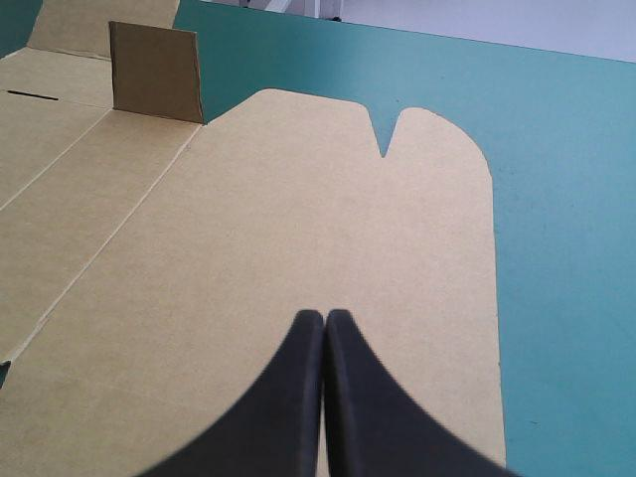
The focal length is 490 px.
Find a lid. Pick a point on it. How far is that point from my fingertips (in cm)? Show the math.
Where the fingertips would meet: pixel (322, 344), depth ~ 12.2 cm
Lid: pixel (297, 228), depth ~ 38.7 cm
Forward = object depth - fingertip depth = 38.7 - 12.2 = 26.5 cm
Right of the fingertips ~ -1.7 cm
Down from the fingertips ~ -2.2 cm
Distance = sqrt(forward**2 + right**2 + down**2) = sqrt(26.5**2 + (-1.7)**2 + (-2.2)**2) = 26.6 cm
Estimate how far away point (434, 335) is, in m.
0.319
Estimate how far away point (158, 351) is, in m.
0.297
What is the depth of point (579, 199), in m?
0.441
